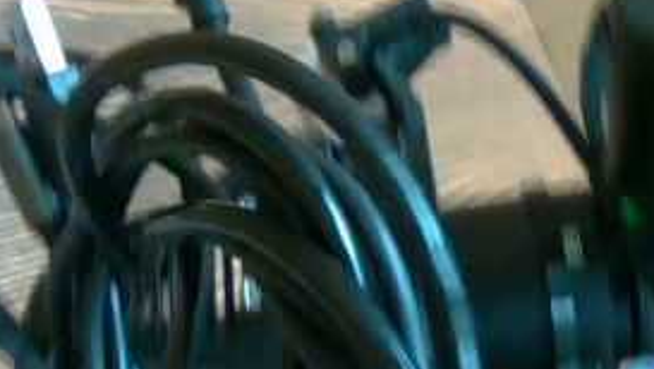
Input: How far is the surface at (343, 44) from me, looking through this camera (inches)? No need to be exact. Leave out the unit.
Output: 10
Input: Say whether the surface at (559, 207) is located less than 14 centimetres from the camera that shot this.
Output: no
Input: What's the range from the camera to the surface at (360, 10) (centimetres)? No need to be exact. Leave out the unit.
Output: 59
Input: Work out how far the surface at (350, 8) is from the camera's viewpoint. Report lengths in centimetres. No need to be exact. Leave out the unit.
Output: 58
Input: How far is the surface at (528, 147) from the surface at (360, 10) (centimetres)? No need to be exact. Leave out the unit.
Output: 24
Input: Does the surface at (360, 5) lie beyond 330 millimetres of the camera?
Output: yes
